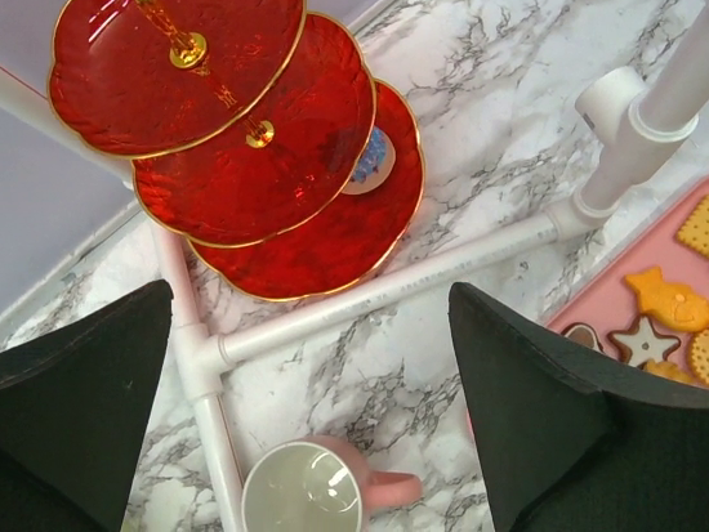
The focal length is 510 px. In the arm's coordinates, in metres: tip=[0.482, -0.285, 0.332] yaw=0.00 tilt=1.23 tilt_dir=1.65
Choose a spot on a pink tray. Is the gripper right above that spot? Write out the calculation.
Pink tray: at (603, 305)
Going straight down, the gripper lands at: (406, 369)
Error right in the picture ≈ 0.161 m
Error up in the picture ≈ 0.045 m
Picture right, in the arm's axes = (cos(yaw), sin(yaw)) = (cos(0.00), sin(0.00)) = (1.000, 0.000)
Picture up, in the arm's axes = (-sin(yaw), cos(yaw)) = (0.000, 1.000)
Move = error right × picture right + error up × picture up = 0.161 × (1.000, 0.000) + 0.045 × (0.000, 1.000) = (0.161, 0.045) m
New position = tip + move = (0.482, -0.285) + (0.161, 0.045) = (0.643, -0.240) m
Distance to move = √(0.161² + 0.045²) = 0.167 m
Lined up (within 0.02 m)? 0.167 ≥ 0.02, so no
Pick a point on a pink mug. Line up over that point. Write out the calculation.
Pink mug: at (315, 483)
Going straight down, the gripper lands at: (406, 369)
Error right in the picture ≈ -0.082 m
Error up in the picture ≈ -0.092 m
Picture right, in the arm's axes = (cos(yaw), sin(yaw)) = (cos(0.00), sin(0.00)) = (1.000, 0.000)
Picture up, in the arm's axes = (-sin(yaw), cos(yaw)) = (0.000, 1.000)
Move = error right × picture right + error up × picture up = -0.082 × (1.000, 0.000) + (-0.092) × (0.000, 1.000) = (-0.082, -0.092) m
New position = tip + move = (0.482, -0.285) + (-0.082, -0.092) = (0.400, -0.377) m
Distance to move = √((-0.082)² + (-0.092)²) = 0.123 m
Lined up before the move (within 0.02 m)? 0.123 ≥ 0.02, so no
